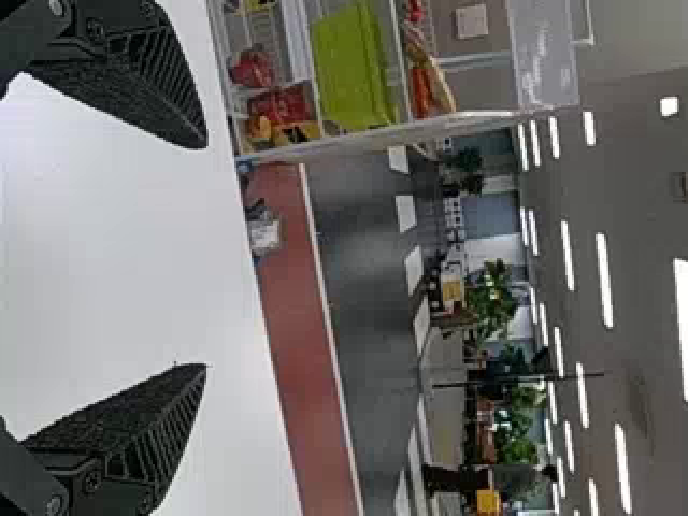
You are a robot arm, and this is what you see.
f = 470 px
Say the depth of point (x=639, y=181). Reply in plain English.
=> It's roughly 4.30 m from the lens.
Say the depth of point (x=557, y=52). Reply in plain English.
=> It's roughly 1.44 m from the lens.
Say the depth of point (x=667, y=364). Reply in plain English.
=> It's roughly 4.14 m from the lens.
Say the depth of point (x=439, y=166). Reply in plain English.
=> It's roughly 9.07 m from the lens.
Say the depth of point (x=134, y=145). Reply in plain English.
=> It's roughly 0.40 m from the lens.
